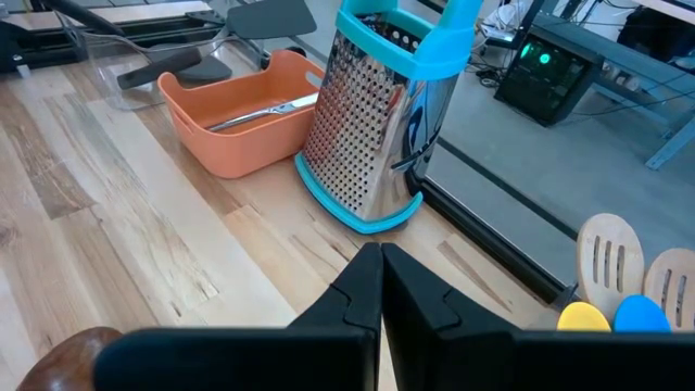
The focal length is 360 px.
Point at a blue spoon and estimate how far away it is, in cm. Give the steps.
Position in the image: (641, 316)
Endpoints: (616, 313), (662, 313)
Size in the image = 662 - 616 = 46 px
True size ≈ 3.5 cm
Depth = focal length · true size / size in the image = 360 · 3.5 / 46 = 27.4 cm
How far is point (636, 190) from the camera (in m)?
2.216
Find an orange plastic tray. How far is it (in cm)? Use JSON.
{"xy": [235, 151], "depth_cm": 38.3}
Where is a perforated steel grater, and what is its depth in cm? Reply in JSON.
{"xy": [399, 58], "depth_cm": 27.9}
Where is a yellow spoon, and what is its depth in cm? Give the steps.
Position in the image: (582, 318)
Endpoints: (560, 316), (604, 316)
Size in the image = 604 - 560 = 44 px
True size ≈ 3.2 cm
Depth = focal length · true size / size in the image = 360 · 3.2 / 44 = 26.2 cm
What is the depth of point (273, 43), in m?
0.538
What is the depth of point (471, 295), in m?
0.383
